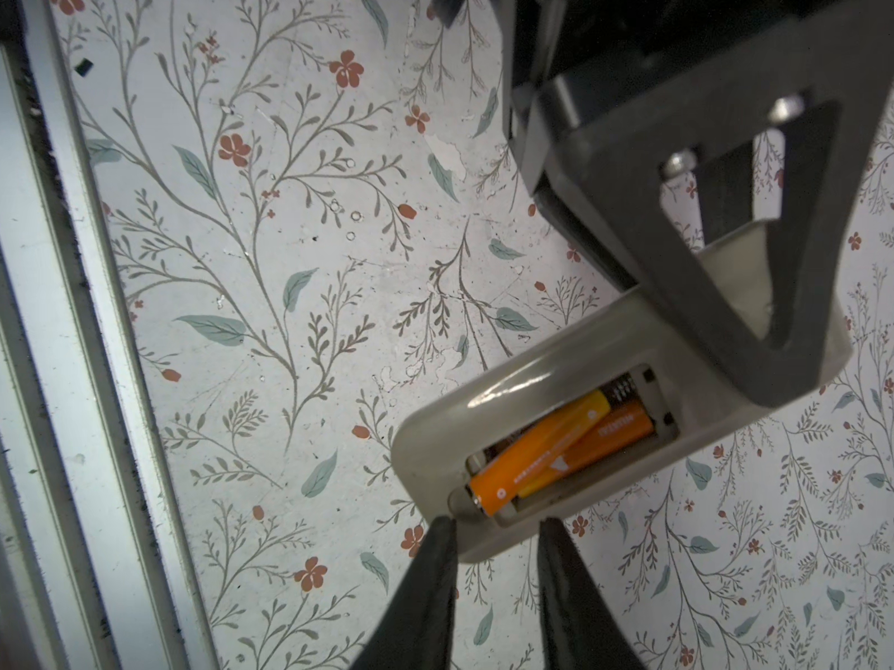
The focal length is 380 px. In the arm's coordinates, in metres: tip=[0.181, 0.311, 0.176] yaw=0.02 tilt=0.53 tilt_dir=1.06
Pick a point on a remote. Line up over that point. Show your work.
Remote: at (517, 372)
Spot straight below the gripper: (482, 519)
Error right in the picture: about 0.006 m
Error up in the picture: about 0.039 m
Picture right, in the arm's axes = (cos(yaw), sin(yaw)) = (cos(0.02), sin(0.02)) = (1.000, 0.020)
Picture up, in the arm's axes = (-sin(yaw), cos(yaw)) = (-0.020, 1.000)
Move = error right * picture right + error up * picture up = 0.006 * (1.000, 0.020) + 0.039 * (-0.020, 1.000) = (0.005, 0.039) m
New position = tip + move = (0.181, 0.311) + (0.005, 0.039) = (0.186, 0.350) m
Length of the move = sqrt(0.005^2 + 0.039^2) = 0.039 m
Lined up to begin with (within 0.02 m)? 0.039 >= 0.02, so no
